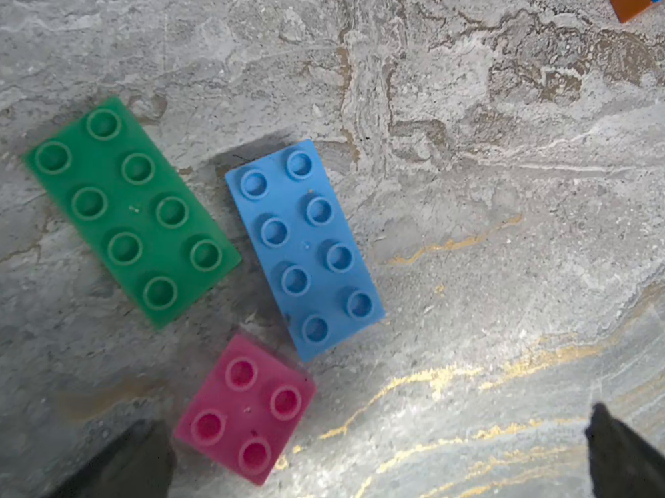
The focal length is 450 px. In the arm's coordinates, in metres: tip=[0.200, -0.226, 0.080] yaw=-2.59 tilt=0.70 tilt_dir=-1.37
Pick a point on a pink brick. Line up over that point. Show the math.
Pink brick: at (246, 409)
Where the gripper would land: (325, 378)
Offset right in the picture: about -0.028 m
Offset up in the picture: about -0.003 m
Picture right, in the arm's axes = (cos(yaw), sin(yaw)) = (cos(-2.59), sin(-2.59)) = (-0.852, -0.524)
Picture up, in the arm's axes = (-sin(yaw), cos(yaw)) = (0.524, -0.852)
Move = offset right * picture right + offset up * picture up = -0.028 * (-0.852, -0.524) + (-0.003) * (0.524, -0.852) = (0.022, 0.017) m
Target = tip + move = (0.200, -0.226) + (0.022, 0.017) = (0.222, -0.209) m
Distance to move = sqrt(0.022^2 + 0.017^2) = 0.028 m
Lined up before the move (within 0.02 m)? 0.028 >= 0.02, so no
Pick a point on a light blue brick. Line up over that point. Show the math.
Light blue brick: at (303, 248)
Where the gripper would land: (325, 378)
Offset right in the picture: about -0.012 m
Offset up in the picture: about 0.044 m
Picture right, in the arm's axes = (cos(yaw), sin(yaw)) = (cos(-2.59), sin(-2.59)) = (-0.852, -0.524)
Picture up, in the arm's axes = (-sin(yaw), cos(yaw)) = (0.524, -0.852)
Move = offset right * picture right + offset up * picture up = -0.012 * (-0.852, -0.524) + 0.044 * (0.524, -0.852) = (0.033, -0.031) m
Target = tip + move = (0.200, -0.226) + (0.033, -0.031) = (0.233, -0.257) m
Distance to move = sqrt(0.033^2 + (-0.031)^2) = 0.045 m
Lined up before the move (within 0.02 m)? 0.045 >= 0.02, so no
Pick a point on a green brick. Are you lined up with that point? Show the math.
Green brick: at (131, 211)
Where the gripper would land: (325, 378)
Offset right in the picture: about -0.064 m
Offset up in the picture: about 0.054 m
Picture right, in the arm's axes = (cos(yaw), sin(yaw)) = (cos(-2.59), sin(-2.59)) = (-0.852, -0.524)
Picture up, in the arm's axes = (-sin(yaw), cos(yaw)) = (0.524, -0.852)
Move = offset right * picture right + offset up * picture up = -0.064 * (-0.852, -0.524) + 0.054 * (0.524, -0.852) = (0.083, -0.012) m
Target = tip + move = (0.200, -0.226) + (0.083, -0.012) = (0.283, -0.238) m
Distance to move = sqrt(0.083^2 + (-0.012)^2) = 0.084 m
Lined up (within 0.02 m)? 0.084 >= 0.02, so no
